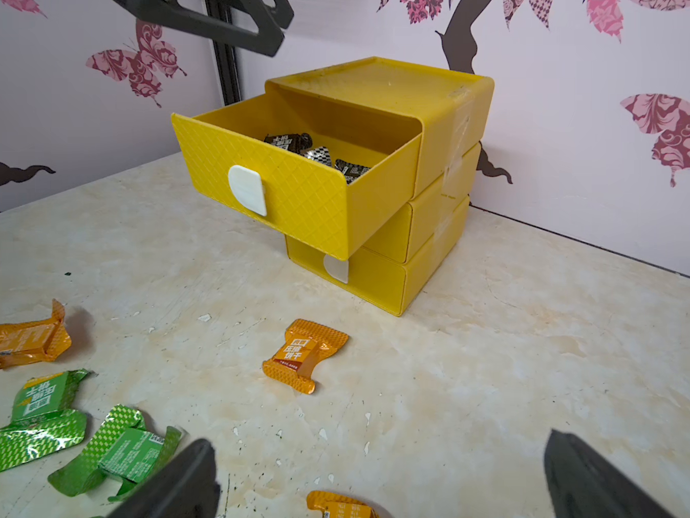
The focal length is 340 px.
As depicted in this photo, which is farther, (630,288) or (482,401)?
(630,288)

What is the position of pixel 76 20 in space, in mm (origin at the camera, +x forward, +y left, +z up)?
(654, 461, 385)

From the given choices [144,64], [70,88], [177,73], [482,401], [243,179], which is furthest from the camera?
[177,73]

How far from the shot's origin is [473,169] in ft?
1.505

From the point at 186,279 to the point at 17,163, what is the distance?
434mm

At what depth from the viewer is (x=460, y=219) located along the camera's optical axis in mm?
493

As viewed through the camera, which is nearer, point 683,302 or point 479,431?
point 479,431

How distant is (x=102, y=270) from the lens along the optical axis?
49.9 centimetres

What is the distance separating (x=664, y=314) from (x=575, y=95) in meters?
0.332

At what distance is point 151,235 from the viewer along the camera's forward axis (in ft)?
1.838

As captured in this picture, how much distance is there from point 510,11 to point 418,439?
0.592m

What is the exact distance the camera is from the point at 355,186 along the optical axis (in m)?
0.233

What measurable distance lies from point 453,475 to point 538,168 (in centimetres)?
50.8

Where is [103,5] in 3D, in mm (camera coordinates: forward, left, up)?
(676, 431, 427)

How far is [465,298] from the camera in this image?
444 mm

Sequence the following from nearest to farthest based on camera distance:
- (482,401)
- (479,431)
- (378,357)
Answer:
(479,431) → (482,401) → (378,357)

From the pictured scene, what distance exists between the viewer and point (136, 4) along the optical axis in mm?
209

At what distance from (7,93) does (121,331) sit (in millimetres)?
484

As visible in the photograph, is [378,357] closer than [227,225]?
Yes

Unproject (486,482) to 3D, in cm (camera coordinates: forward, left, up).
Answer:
(27.9, -12.1, -17.7)

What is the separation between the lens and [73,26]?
0.654 metres

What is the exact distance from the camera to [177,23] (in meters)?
0.221
